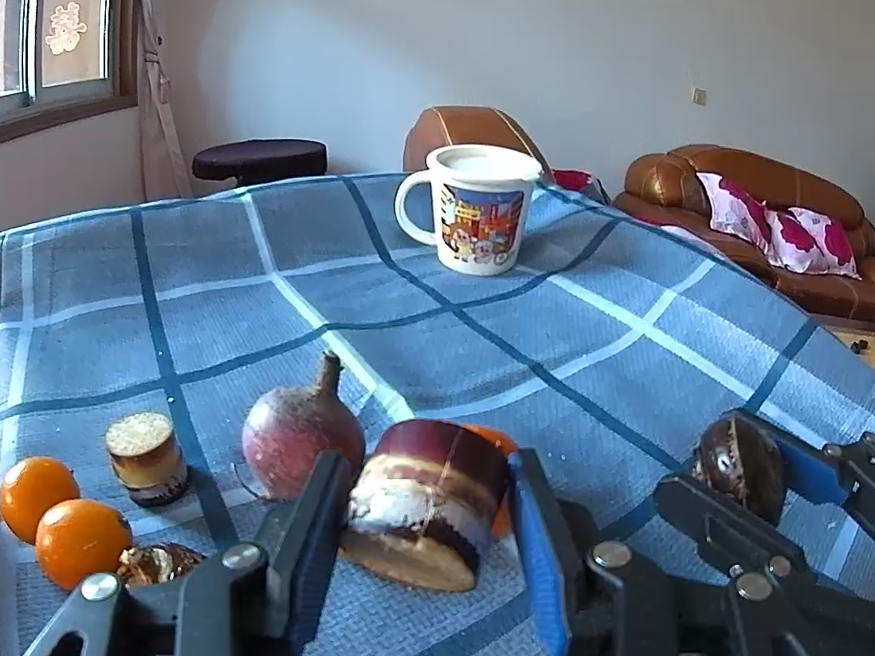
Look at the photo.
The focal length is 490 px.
Input: What distance separates the lidded cartoon mug at (477,209) from the camera in cm? Round it.
Output: 38 centimetres
Input: check: width of the lidded cartoon mug at (477,209) < 5 centimetres? Yes or no?
Output: no
Input: checking depth order, the small cut stub at (147,459) or the blue checked tablecloth at (600,351) nearer the camera?
Output: the small cut stub
Input: Tell me the distance from the camera to the red turnip-like root at (302,444). I need it in cm. Round it.
Output: 17 centimetres
